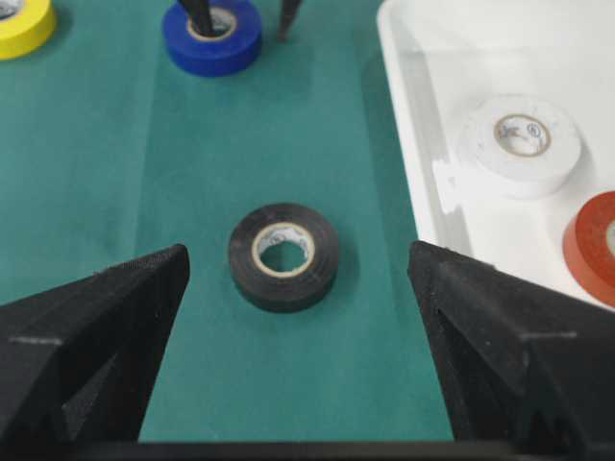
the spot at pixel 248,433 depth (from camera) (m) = 0.334
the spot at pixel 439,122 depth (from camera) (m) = 0.446
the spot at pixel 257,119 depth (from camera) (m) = 0.450
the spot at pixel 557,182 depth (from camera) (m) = 0.403
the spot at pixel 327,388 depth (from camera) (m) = 0.347
